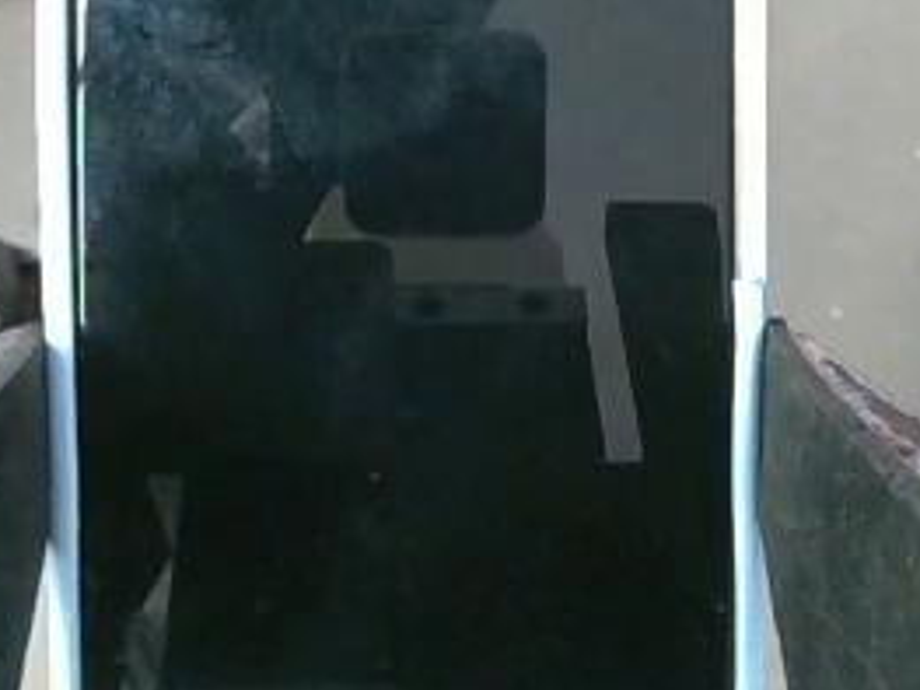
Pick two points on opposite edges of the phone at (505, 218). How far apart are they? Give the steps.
True size ≈ 7.2 cm
Edge pixels: (43, 218), (760, 218)
Size in pixels = 760 − 43 = 717 px
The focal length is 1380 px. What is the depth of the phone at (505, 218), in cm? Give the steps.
Distance from the camera = focal length × true size / size in pixels = 1380 × 7.2 / 717 = 13.9 cm
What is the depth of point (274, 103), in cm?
13.8
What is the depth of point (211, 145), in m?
0.137
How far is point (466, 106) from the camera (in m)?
0.138
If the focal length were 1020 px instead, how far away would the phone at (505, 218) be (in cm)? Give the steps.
Distance from the camera = focal length × true size / size in pixels = 1020 × 7.2 / 717 = 10.2 cm
